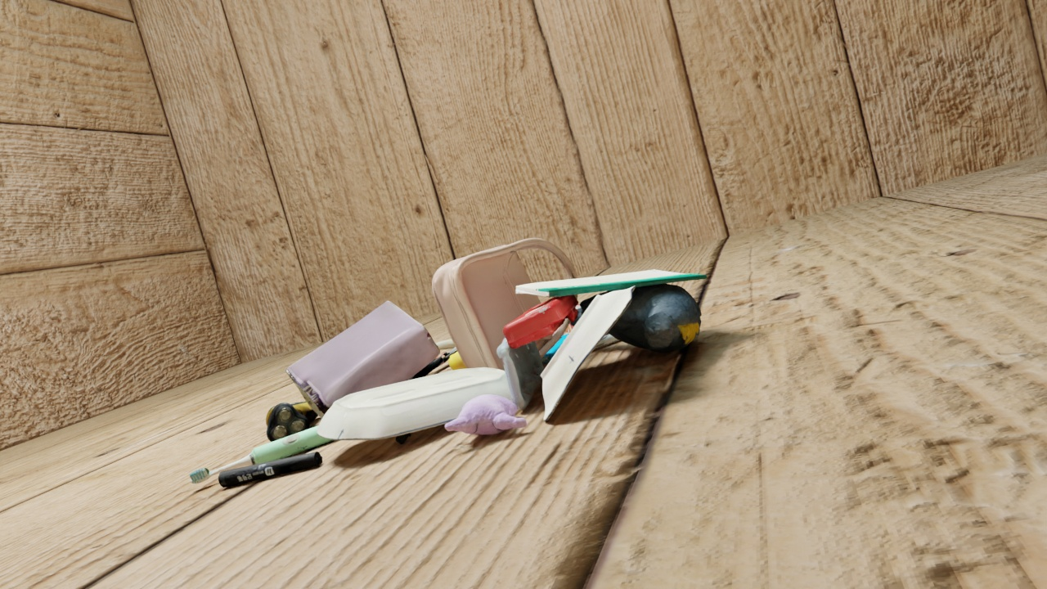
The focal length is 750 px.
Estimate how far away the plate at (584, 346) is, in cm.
82.8
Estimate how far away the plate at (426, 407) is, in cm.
93.2
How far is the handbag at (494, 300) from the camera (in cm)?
112.3
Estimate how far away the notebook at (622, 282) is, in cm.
97.6
